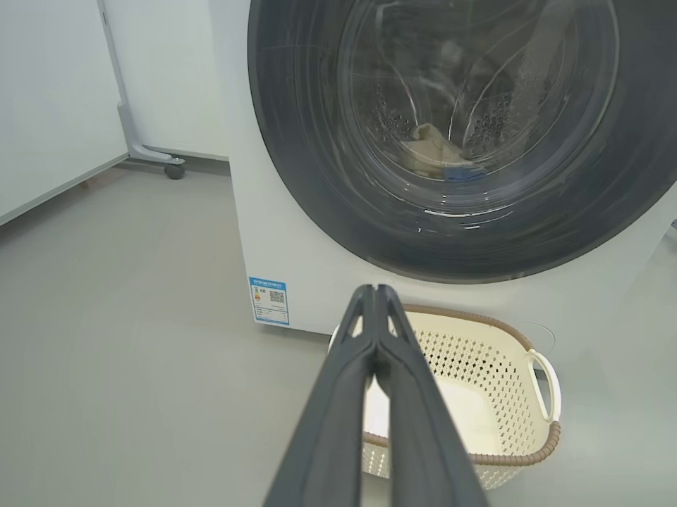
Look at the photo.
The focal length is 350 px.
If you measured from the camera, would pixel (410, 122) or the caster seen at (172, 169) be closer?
pixel (410, 122)

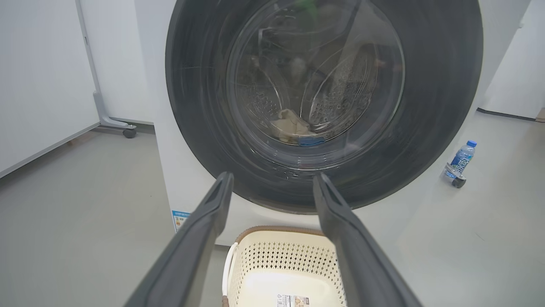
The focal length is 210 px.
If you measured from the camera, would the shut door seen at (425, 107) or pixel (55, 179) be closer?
the shut door seen at (425, 107)

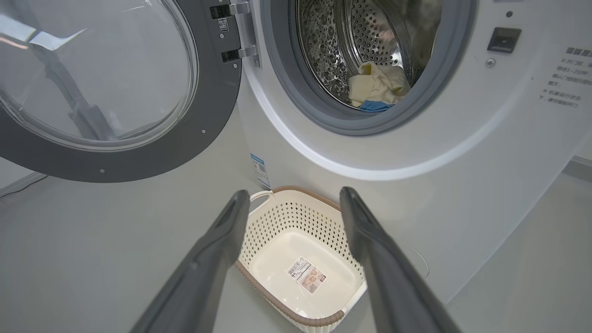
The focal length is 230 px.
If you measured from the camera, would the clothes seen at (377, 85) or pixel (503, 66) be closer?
pixel (503, 66)

